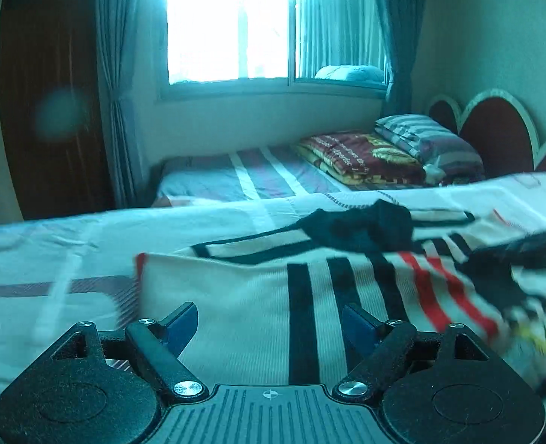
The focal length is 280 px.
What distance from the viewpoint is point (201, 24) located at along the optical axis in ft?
4.613

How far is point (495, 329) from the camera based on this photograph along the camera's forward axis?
5.89 inches

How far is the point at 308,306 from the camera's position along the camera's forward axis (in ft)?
0.626

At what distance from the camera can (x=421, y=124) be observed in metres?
1.484

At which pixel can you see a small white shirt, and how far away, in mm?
(233, 292), 201 mm

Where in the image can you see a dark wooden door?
(49, 104)

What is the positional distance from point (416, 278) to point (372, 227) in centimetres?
10.5

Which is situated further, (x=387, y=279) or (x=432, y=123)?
(x=432, y=123)

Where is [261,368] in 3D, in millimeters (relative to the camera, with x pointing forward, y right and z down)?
(151, -7, 87)

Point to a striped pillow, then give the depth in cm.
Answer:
(429, 142), 132.7 cm

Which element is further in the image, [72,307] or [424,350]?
[72,307]

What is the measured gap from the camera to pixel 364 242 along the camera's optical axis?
28.1 centimetres

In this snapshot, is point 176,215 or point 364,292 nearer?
point 364,292

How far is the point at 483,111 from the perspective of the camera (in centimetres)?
134.7

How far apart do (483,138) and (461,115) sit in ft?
0.824

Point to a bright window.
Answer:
(229, 32)

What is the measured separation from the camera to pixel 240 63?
5.271 feet

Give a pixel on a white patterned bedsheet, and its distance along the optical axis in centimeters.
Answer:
[64, 243], 25.9 centimeters

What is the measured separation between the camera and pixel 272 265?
0.773 ft

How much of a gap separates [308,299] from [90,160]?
1756 mm

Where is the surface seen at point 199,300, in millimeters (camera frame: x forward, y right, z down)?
(194, -53, 57)

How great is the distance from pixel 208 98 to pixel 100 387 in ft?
5.625

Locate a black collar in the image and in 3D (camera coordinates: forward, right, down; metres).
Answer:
(365, 228), at (0.299, 0.102, 0.006)
